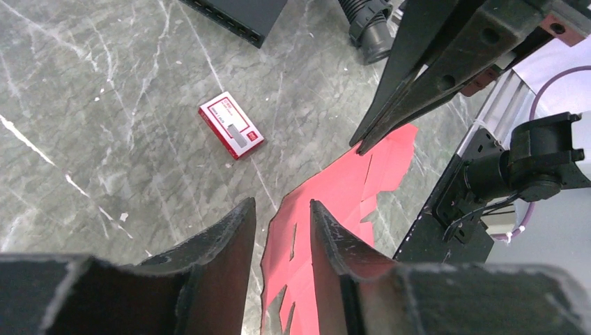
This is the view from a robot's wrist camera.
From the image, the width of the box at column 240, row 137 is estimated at 4.0 centimeters.
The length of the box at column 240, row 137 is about 6.9 centimeters.
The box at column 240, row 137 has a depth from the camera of 32.8 centimeters.
